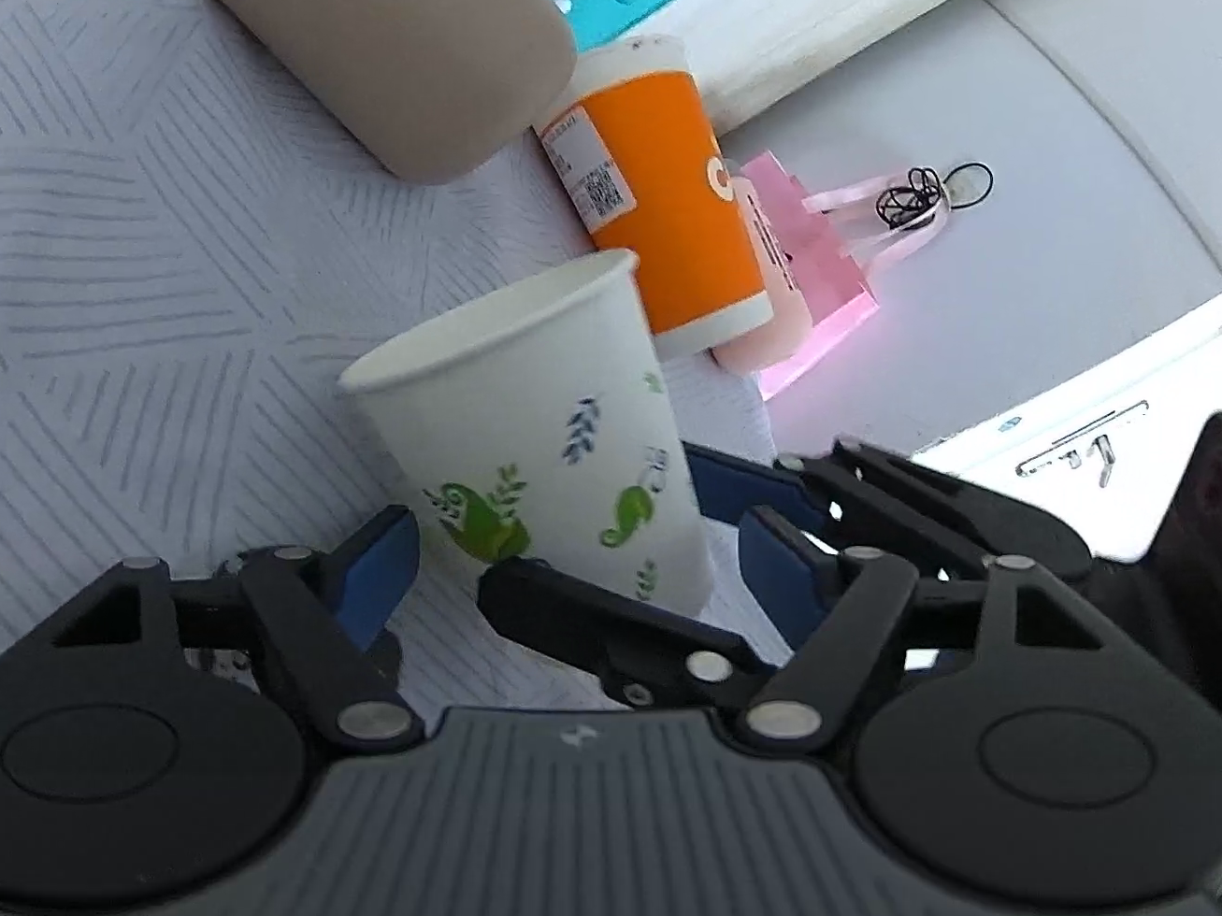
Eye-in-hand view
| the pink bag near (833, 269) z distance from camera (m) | 0.831 |
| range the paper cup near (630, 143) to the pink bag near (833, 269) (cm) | 63.2 |
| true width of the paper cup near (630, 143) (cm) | 6.6 |
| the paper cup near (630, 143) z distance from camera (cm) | 27.5 |
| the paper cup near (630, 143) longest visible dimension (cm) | 13.3 |
